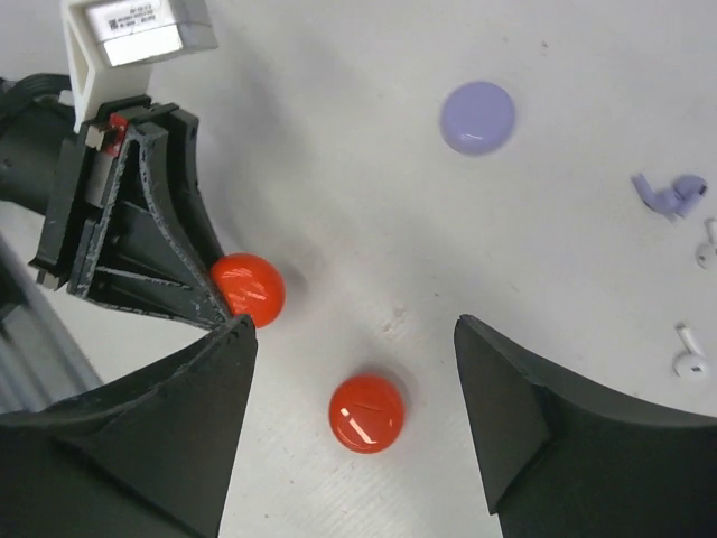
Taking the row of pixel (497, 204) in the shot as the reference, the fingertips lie below it.
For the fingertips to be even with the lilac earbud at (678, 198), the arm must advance 12.4cm.
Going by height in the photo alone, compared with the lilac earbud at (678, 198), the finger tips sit lower.
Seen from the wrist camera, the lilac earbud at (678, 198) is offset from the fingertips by 19.8cm to the right.
